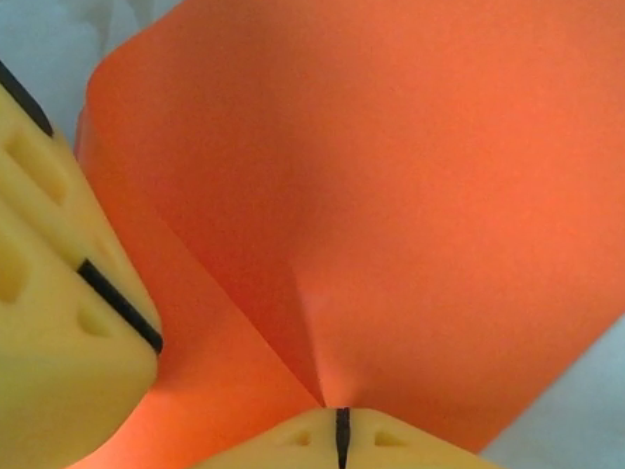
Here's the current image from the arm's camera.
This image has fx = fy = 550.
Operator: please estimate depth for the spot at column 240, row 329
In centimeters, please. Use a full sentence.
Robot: From the viewpoint of this photo, the spot at column 240, row 329 is 10.2 centimetres away.
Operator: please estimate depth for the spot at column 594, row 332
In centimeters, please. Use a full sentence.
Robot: From the viewpoint of this photo, the spot at column 594, row 332 is 8.7 centimetres away.
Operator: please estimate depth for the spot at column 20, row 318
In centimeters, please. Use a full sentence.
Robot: From the viewpoint of this photo, the spot at column 20, row 318 is 4.9 centimetres away.
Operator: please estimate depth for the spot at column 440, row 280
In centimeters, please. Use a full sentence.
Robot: From the viewpoint of this photo, the spot at column 440, row 280 is 9.4 centimetres away.
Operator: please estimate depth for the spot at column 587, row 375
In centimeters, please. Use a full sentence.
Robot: From the viewpoint of this photo, the spot at column 587, row 375 is 8.7 centimetres away.
